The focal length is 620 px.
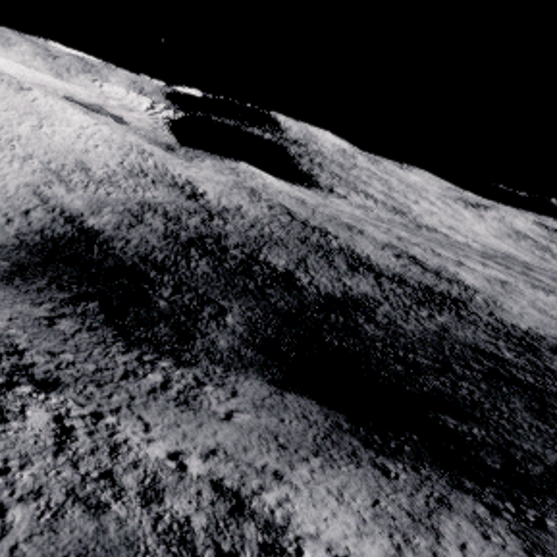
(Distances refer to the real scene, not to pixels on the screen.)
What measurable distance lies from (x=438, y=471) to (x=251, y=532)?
14027 mm

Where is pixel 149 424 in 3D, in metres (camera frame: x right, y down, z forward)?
(-5.83, 6.37, 28.02)

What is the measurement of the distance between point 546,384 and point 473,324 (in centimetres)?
1840

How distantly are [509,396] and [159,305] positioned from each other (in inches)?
1130

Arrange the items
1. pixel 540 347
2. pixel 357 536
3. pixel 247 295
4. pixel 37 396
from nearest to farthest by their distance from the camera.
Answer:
pixel 357 536 < pixel 37 396 < pixel 247 295 < pixel 540 347

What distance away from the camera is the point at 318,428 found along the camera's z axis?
34.1 meters

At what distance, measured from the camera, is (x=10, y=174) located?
75.5 m

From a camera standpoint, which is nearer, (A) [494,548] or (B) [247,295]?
(A) [494,548]

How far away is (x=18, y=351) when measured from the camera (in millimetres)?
34746

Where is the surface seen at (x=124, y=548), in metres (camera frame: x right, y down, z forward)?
(-4.05, 6.88, 16.58)

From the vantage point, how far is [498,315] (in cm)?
7939

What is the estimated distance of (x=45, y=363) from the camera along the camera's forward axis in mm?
33941

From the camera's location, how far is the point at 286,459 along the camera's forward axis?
2782cm

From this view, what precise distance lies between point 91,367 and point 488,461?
22057 mm

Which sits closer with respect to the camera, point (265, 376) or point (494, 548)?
point (494, 548)

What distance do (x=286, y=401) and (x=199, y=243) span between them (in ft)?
136

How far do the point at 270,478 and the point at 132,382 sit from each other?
41.2 ft

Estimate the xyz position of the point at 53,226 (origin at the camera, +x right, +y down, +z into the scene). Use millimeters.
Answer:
(-25660, -6118, 68404)

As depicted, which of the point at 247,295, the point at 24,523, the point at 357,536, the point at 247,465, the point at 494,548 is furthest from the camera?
the point at 247,295

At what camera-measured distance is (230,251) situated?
7670 centimetres

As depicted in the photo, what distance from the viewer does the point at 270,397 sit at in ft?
126

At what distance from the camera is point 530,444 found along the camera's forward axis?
122ft

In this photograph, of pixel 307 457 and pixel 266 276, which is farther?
pixel 266 276
